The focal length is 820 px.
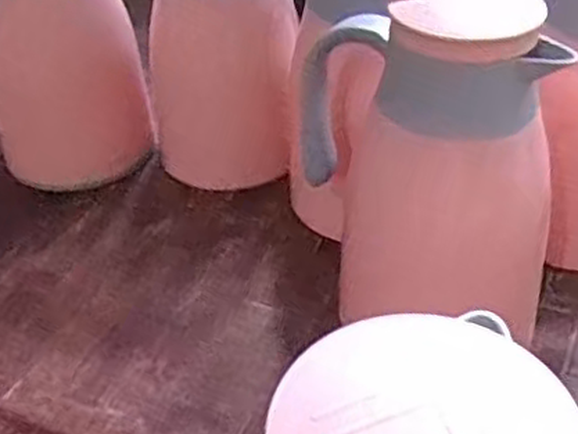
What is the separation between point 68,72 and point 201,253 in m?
0.205

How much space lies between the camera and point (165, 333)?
0.596m

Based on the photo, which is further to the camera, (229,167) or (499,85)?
(229,167)

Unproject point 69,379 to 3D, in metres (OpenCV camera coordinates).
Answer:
(-0.150, 0.111, 0.566)

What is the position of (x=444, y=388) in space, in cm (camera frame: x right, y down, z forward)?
(4.3, 4.7, 22.5)

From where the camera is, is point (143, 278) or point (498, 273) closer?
point (498, 273)

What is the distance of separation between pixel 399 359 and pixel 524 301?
321mm

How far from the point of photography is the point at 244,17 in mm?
677

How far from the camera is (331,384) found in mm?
231

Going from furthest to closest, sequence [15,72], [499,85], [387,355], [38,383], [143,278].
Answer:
[15,72]
[143,278]
[38,383]
[499,85]
[387,355]

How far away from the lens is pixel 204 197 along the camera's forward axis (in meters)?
0.740

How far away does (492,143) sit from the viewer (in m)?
0.480

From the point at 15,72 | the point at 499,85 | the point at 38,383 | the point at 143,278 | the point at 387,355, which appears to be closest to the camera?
the point at 387,355

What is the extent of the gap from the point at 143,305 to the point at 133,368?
0.060 m

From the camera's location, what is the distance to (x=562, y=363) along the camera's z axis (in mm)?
559

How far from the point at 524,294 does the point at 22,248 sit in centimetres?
40.9

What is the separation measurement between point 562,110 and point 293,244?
23.5cm

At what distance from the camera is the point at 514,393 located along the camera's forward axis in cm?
22.6

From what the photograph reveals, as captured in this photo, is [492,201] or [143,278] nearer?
[492,201]

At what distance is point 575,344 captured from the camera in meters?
0.572

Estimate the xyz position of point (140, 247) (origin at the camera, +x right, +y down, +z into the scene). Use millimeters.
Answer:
(-122, 25, 677)

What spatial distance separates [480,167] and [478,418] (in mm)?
288

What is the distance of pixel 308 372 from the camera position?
0.776 feet
